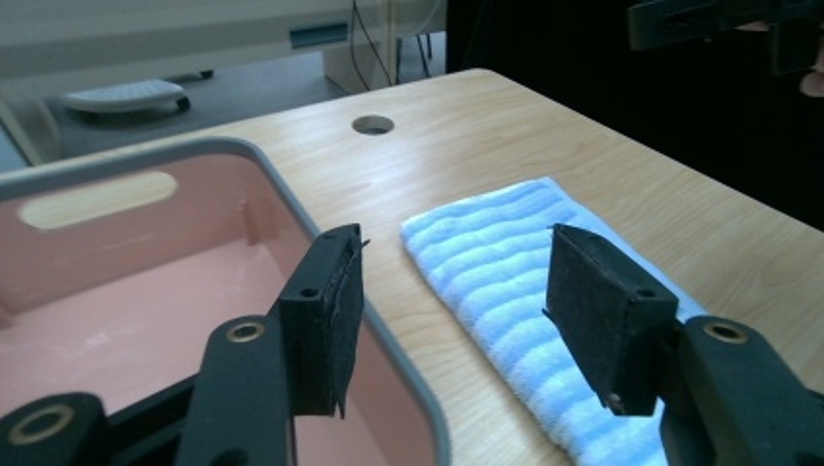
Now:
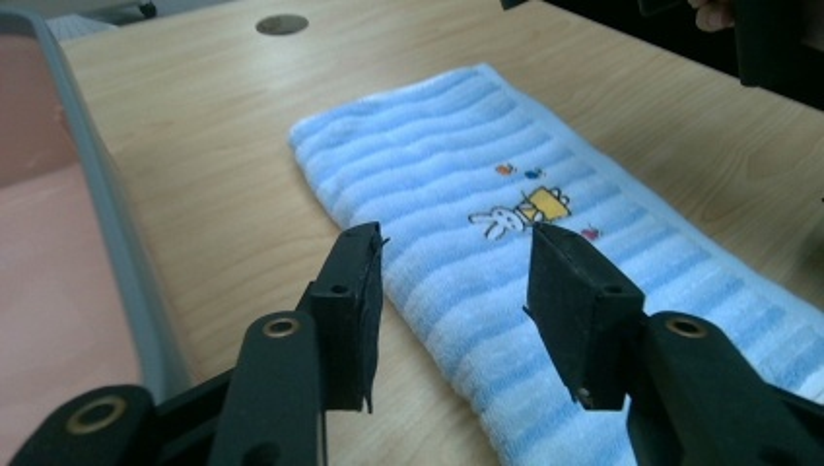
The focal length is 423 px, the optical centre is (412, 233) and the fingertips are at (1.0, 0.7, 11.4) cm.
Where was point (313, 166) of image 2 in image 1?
[425, 256]
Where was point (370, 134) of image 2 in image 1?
[465, 232]
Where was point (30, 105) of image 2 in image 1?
[224, 199]
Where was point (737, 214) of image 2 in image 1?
[754, 315]
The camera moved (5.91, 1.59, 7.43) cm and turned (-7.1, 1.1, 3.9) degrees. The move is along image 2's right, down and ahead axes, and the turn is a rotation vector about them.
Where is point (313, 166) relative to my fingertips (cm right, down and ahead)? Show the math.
In image 1: (425, 256)
Lens distortion: small
Without the rotation = (425, 256) rotated by (7.1, -1.1, -3.9) degrees = (417, 203)
Parallax in x = 417 − 313 = 104 px
Pixels from centre = 417 − 412 = 5 px
Depth = (focal length × move right − pixels from centre × move ahead) ÷ parallax = (423 × 5.91 − 5 × 7.43) ÷ 104 = (2499.93 − 37.15) ÷ 104 = 2462.78 ÷ 104 = 23.7 cm
Right of the camera = (x − centre x) × depth ÷ focal length = (313 − 412) × 23.7 ÷ 423 = -5.5 cm
Down from the camera = (y − centre y) × depth ÷ focal length = (166 − 233) × 23.7 ÷ 423 = -3.8 cm
From the fingertips = (right, down, depth) − fingertips = (-5.5, -3.8, 23.7) − (1.0, 0.7, 11.4) = (-6.5, -4.5, 12.3) cm
If I closed now, would that point be between the fingertips? no
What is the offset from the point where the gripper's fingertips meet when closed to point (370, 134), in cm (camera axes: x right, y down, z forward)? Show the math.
In image 1: (465, 232)
Lens distortion: small
Without the rotation = (465, 232) rotated by (7.1, -1.1, -3.9) degrees = (455, 176)
Parallax in x = 455 − 370 = 85 px
Pixels from centre = 455 − 412 = 43 px
Depth = (focal length × move right − pixels from centre × move ahead) ÷ parallax = (423 × 5.91 − 43 × 7.43) ÷ 85 = (2499.93 − 319.49) ÷ 85 = 2180.44 ÷ 85 = 25.7 cm
Right of the camera = (x − centre x) × depth ÷ focal length = (370 − 412) × 25.7 ÷ 423 = -2.6 cm
Down from the camera = (y − centre y) × depth ÷ focal length = (134 − 233) × 25.7 ÷ 423 = -6.0 cm
From the fingertips = (right, down, depth) − fingertips = (-2.6, -6.0, 25.7) − (1.0, 0.7, 11.4) = (-3.6, -6.7, 14.3) cm
If I closed now, would that point be between the fingertips? no
